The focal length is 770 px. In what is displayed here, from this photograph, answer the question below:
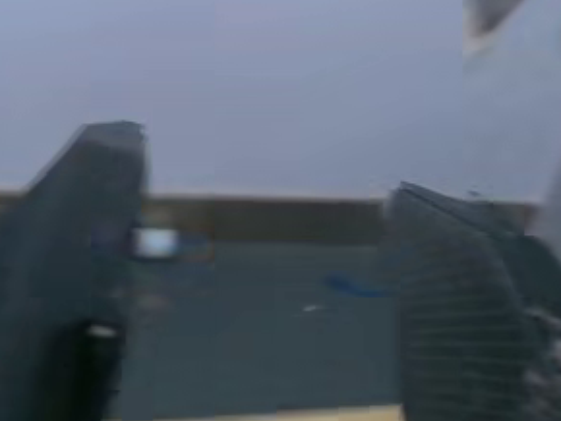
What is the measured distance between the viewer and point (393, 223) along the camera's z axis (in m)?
0.099

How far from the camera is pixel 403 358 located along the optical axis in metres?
0.090

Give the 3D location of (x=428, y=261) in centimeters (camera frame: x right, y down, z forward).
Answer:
(1.7, 0.6, 8.9)

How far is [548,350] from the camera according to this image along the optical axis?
0.069 metres

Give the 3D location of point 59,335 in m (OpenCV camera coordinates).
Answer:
(-0.019, 0.010, 0.063)

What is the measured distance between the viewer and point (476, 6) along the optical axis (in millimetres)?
312

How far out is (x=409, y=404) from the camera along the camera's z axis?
8.6cm

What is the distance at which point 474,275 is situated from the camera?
0.263 ft

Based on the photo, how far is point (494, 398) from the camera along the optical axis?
7.3 centimetres

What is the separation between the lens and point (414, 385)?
8.6 cm

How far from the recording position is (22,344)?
0.200 ft
